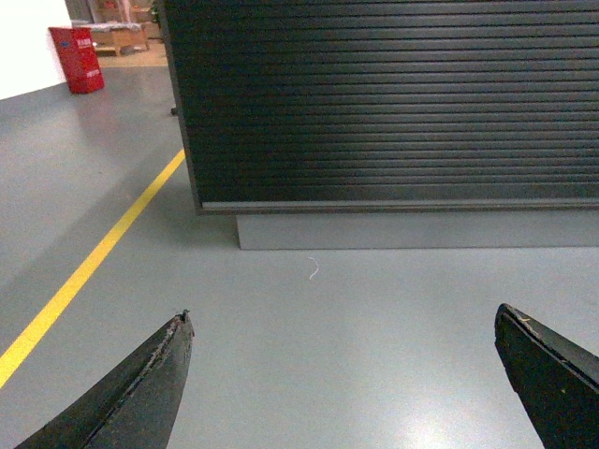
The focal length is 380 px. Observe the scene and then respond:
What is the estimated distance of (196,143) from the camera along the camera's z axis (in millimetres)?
943

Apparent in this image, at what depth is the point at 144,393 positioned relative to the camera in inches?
3.01

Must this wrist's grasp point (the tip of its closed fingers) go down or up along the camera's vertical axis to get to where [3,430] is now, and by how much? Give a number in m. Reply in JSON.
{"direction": "down", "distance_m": 0.342}

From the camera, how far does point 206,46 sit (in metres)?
0.823

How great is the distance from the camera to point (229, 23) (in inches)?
31.45

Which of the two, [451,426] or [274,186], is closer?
[451,426]

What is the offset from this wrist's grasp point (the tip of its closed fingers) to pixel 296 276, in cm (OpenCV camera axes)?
(-4.3, 10.0, 94.4)

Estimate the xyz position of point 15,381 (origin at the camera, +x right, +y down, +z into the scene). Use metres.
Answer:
(-0.608, 0.311, 0.775)

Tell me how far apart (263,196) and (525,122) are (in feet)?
2.199

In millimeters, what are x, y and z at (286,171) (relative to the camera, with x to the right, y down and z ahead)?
(-55, -155, 965)

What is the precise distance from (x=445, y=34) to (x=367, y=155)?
1.013ft

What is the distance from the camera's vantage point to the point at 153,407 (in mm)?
80

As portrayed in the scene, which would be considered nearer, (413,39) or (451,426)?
(451,426)

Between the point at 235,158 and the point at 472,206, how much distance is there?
0.636 meters

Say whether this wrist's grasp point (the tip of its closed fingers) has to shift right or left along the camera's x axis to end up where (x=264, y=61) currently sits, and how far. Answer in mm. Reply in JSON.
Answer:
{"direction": "left", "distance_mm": 107}

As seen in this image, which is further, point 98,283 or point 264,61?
point 98,283

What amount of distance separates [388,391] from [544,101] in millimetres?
746

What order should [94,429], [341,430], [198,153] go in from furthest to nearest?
[198,153] → [341,430] → [94,429]

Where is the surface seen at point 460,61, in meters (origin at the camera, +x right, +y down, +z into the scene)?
(0.336, -0.380, 0.830)

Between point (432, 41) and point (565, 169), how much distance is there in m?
0.485

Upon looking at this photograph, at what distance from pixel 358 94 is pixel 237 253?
58.0 centimetres

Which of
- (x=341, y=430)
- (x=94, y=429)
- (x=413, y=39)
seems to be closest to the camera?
(x=94, y=429)

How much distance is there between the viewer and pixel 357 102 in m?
0.877

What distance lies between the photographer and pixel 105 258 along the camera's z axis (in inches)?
44.70

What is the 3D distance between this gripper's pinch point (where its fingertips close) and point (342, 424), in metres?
0.671

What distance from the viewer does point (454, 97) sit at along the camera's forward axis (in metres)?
0.869

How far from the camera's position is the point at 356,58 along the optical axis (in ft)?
2.725
